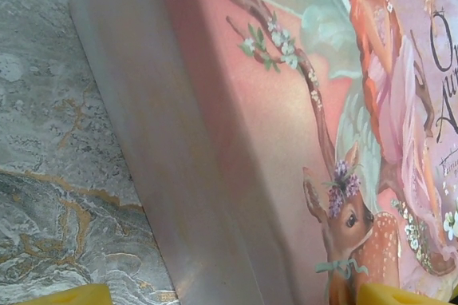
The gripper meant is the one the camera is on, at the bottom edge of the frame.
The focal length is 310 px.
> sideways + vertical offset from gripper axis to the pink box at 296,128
It's 16mm to the right and 50mm up in the gripper's frame.
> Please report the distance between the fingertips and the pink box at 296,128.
Estimated at 53mm.
